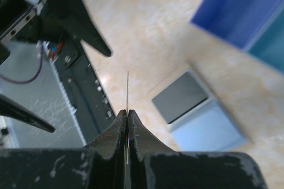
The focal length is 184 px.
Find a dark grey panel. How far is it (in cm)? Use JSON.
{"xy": [180, 96], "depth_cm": 30.9}
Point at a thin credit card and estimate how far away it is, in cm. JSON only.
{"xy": [127, 91], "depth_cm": 38.1}
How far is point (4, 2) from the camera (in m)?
0.133
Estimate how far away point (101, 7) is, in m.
0.404
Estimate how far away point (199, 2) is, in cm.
28.8
